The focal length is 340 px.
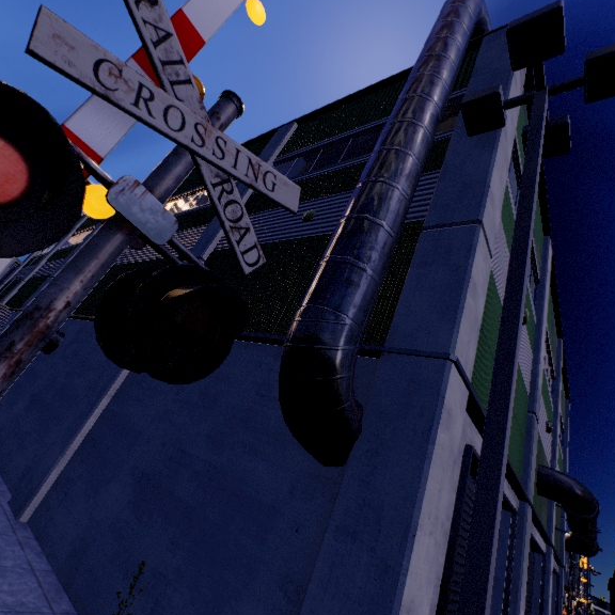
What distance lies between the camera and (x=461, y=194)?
604 centimetres

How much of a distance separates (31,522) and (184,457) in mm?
4359

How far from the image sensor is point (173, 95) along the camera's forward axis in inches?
85.4

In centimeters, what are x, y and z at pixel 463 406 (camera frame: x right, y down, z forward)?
(217, 136, 480)

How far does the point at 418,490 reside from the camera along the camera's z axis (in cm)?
374

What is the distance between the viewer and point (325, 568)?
12.4ft

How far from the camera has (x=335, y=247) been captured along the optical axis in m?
4.80

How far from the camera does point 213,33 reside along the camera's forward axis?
8.19ft

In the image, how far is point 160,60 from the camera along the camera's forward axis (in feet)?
6.88

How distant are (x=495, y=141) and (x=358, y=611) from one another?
7.46m

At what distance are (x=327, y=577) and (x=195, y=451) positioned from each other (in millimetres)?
3246

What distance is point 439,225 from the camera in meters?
5.91

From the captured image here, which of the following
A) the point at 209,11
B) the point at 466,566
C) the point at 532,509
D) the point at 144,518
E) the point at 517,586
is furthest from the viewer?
the point at 532,509

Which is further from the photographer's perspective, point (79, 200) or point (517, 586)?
point (517, 586)

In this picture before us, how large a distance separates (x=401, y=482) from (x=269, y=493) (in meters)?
1.99

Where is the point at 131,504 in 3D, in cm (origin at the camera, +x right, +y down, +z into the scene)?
(-312, 348, 617)

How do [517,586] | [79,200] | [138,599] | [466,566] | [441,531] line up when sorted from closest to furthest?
1. [79,200]
2. [466,566]
3. [441,531]
4. [138,599]
5. [517,586]

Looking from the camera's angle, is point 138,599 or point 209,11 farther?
point 138,599

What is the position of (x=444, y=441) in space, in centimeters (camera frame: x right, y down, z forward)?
(166, 161, 420)

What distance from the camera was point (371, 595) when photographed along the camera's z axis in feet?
11.3

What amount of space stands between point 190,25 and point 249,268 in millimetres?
1772

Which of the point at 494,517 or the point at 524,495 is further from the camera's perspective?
the point at 524,495

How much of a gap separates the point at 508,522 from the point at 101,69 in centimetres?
1129
